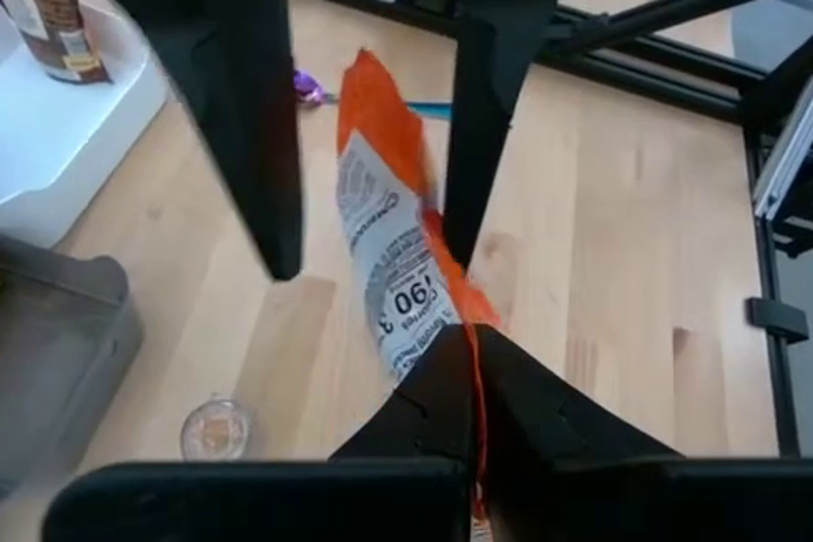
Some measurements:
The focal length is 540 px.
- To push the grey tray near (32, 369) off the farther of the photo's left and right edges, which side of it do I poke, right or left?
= left
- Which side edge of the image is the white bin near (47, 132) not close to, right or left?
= right
